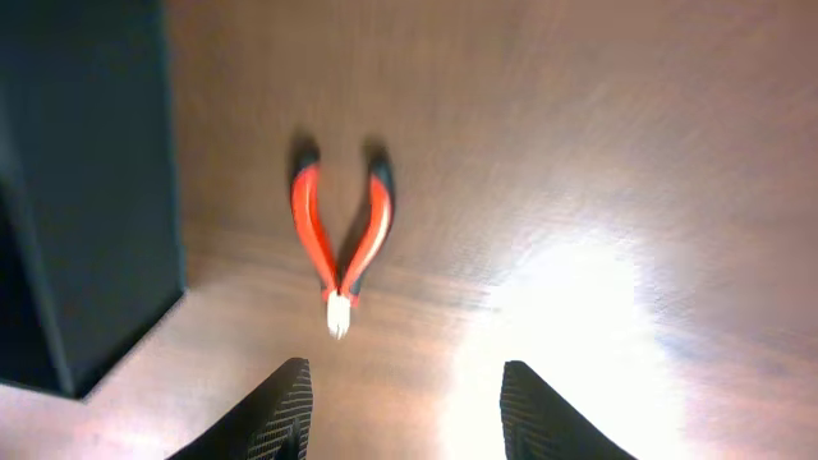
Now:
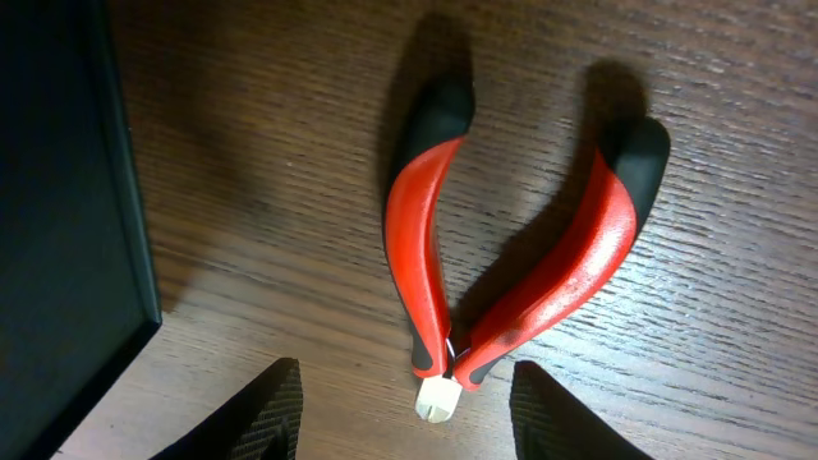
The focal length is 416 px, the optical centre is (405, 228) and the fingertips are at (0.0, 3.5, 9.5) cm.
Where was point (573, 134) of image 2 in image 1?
[361, 170]
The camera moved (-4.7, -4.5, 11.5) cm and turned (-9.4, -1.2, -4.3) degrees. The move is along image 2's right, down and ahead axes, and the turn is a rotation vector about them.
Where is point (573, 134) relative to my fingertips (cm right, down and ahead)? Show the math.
Same point in image 1: (361, 170)
Lens distortion: small
With the camera's turn undone = (361, 170) rotated by (9.4, 1.2, 4.3) degrees = (376, 95)
Disparity in x = 376 - 573 = -197 px
Pixels from centre = 376 - 405 = -29 px
Depth = (focal length × move right - pixels from centre × move ahead) / disparity = (416 × (-4.7) - (-29) × 11.5) / (-197) = (-1955.2 - (-333.5)) / (-197) = -1621.7 / (-197) = 8.2 cm
Right of the camera = (x - centre x) × depth / focal length = (573 - 405) × 8.2 / 416 = 3.3 cm
Down from the camera = (y - centre y) × depth / focal length = (134 - 228) × 8.2 / 416 = -1.9 cm
Offset = (right, down, depth) - fingertips = (3.3, -1.9, 8.2) - (0.0, 3.5, 9.5) = (3.3, -5.4, -1.3) cm
Between the fingers? no
